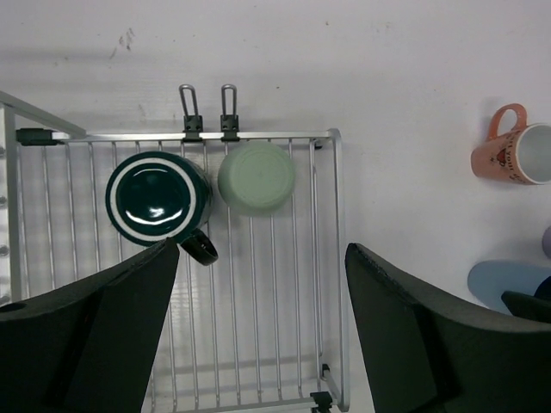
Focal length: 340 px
<question>Suppose a fan blew on the mug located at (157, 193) from the side that faces the centre of the picture. Which way would it get pushed, left or right?
[A] left
[B] right</question>
<answer>A</answer>
<question>If you subtract the horizontal image position of the mug from that of the pale green cup, measured from the left edge, is the result positive?
[A] yes
[B] no</question>
<answer>A</answer>
